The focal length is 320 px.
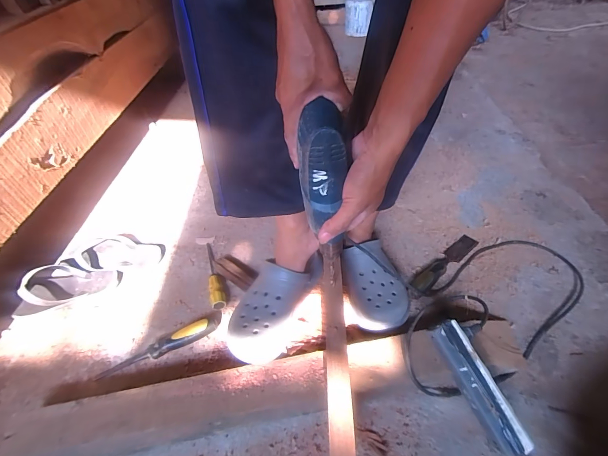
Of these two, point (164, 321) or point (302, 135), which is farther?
point (164, 321)

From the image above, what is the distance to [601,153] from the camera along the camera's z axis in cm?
104.4

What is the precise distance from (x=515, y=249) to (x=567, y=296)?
13.3cm

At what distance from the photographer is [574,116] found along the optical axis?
1229mm

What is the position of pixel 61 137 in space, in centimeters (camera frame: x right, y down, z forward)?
(-63.4, -23.7, 84.4)

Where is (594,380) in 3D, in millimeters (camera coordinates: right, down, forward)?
(488, 256, 541)

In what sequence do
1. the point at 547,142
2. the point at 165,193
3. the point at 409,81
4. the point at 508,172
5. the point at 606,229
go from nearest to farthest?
the point at 409,81 < the point at 606,229 < the point at 508,172 < the point at 547,142 < the point at 165,193

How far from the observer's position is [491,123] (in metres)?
1.141

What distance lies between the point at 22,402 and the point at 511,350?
35.09 inches

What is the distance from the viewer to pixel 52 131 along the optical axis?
81.7cm

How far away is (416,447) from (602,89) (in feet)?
5.506

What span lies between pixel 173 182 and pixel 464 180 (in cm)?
109.8

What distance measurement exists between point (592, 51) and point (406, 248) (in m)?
1.727

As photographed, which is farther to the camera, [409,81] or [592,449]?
[592,449]

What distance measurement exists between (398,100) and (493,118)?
3.508 ft

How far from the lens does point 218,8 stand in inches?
14.10

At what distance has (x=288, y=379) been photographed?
1.762ft

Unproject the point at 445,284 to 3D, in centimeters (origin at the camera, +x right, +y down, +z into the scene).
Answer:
(30.2, 12.0, 68.8)

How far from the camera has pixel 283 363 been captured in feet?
1.821

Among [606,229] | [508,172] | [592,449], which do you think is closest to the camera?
[592,449]

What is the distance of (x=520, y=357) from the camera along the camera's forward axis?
56.7 cm

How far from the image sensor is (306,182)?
382mm

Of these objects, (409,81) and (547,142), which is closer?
(409,81)
